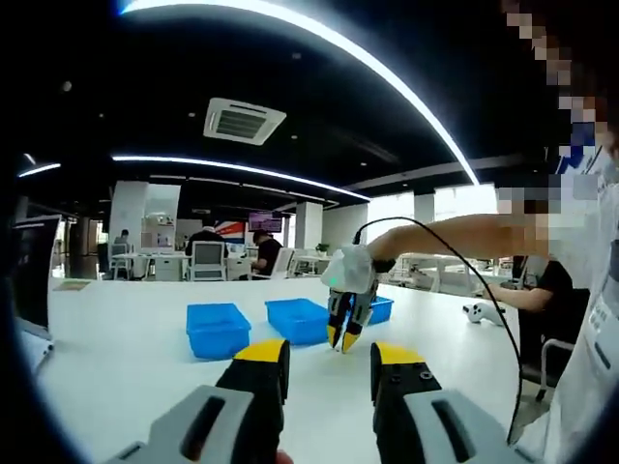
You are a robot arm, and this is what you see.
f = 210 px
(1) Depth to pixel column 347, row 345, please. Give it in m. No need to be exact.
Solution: 0.4
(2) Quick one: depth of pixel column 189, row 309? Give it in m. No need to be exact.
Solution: 0.4
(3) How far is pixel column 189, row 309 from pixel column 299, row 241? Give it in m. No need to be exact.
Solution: 4.8
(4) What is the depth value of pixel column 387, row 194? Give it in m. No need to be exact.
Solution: 4.7
